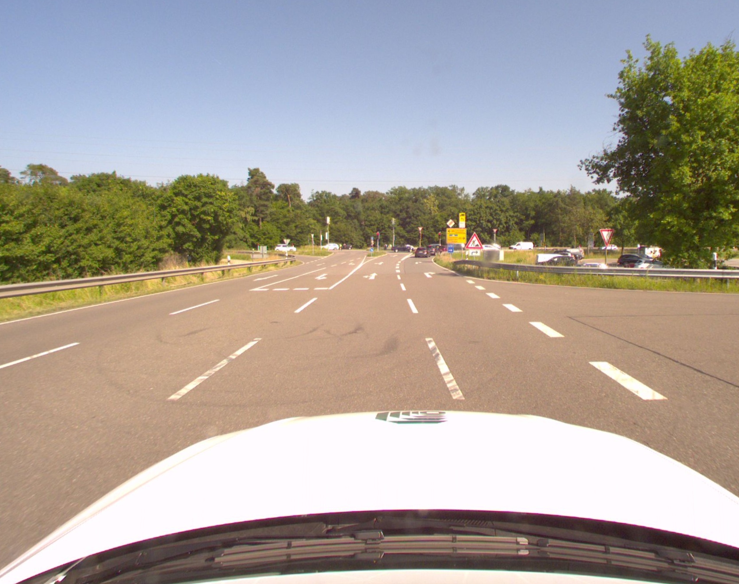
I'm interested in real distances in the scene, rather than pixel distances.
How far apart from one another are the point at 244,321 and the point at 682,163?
1568cm

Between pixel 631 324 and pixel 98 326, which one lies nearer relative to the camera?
pixel 631 324

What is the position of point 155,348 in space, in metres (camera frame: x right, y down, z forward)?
(-3.33, 0.85, 7.21)

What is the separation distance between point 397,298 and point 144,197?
56.6 m

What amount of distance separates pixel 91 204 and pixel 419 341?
30.6 metres

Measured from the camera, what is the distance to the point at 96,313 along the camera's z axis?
11.6m

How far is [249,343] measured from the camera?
24.1 ft

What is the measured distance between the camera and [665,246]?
62.8ft

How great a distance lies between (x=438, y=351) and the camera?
6.38m

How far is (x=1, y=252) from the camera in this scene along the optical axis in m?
21.9

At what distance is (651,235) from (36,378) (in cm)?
2147

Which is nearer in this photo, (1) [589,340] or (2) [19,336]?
(1) [589,340]

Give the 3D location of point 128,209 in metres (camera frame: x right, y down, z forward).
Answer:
(-17.39, -6.04, 32.40)

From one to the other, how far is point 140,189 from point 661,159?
60143 mm

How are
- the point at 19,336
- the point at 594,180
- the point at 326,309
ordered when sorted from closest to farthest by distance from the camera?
the point at 19,336, the point at 326,309, the point at 594,180

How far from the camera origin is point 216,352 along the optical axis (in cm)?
683

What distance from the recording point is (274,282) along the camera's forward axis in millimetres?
21162

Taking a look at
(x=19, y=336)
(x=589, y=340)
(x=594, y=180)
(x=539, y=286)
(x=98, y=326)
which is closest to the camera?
(x=589, y=340)

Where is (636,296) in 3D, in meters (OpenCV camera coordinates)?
(8.25, 0.14, 12.61)

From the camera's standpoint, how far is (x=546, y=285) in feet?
55.2

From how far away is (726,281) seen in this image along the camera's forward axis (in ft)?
45.4

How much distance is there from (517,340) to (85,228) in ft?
94.2

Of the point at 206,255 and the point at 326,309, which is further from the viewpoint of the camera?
the point at 206,255
